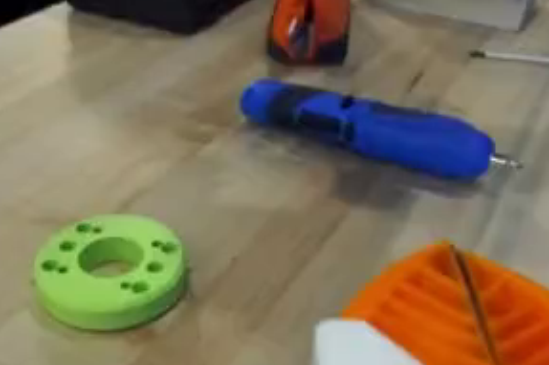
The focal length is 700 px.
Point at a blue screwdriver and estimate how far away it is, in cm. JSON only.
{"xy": [423, 140], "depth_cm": 51.4}
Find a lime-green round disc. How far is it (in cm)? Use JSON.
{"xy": [111, 258], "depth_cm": 43.3}
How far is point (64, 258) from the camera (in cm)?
41.0
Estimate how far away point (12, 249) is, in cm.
44.6
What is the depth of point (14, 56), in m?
0.679
